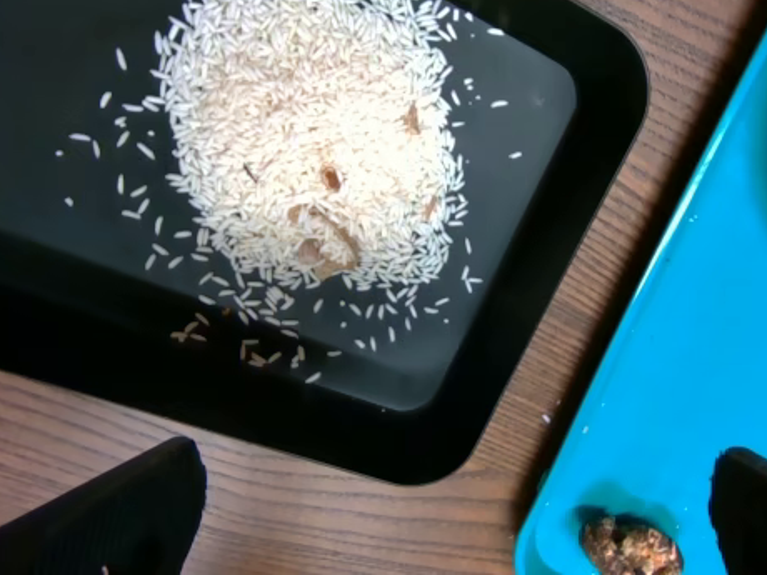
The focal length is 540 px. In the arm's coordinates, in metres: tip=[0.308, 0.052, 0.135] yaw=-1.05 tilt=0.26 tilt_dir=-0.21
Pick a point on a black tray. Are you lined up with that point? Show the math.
Black tray: at (52, 305)
Where the gripper would land: (400, 270)
Gap right in the image ≈ -0.134 m
Gap up in the image ≈ -0.009 m
Image right, in the arm's axes = (cos(yaw), sin(yaw)) = (cos(-1.05), sin(-1.05)) = (0.498, -0.867)
Image up, in the arm's axes = (-sin(yaw), cos(yaw)) = (0.867, 0.498)
Move = gap right × image right + gap up × image up = -0.134 × (0.498, -0.867) + (-0.009) × (0.867, 0.498) = (-0.075, 0.112) m
Goal = tip + move = (0.308, 0.052) + (-0.075, 0.112) = (0.233, 0.164) m
Length of the move = √((-0.075)² + 0.112²) = 0.135 m
Lined up (within 0.02 m)? 0.135 ≥ 0.02, so no
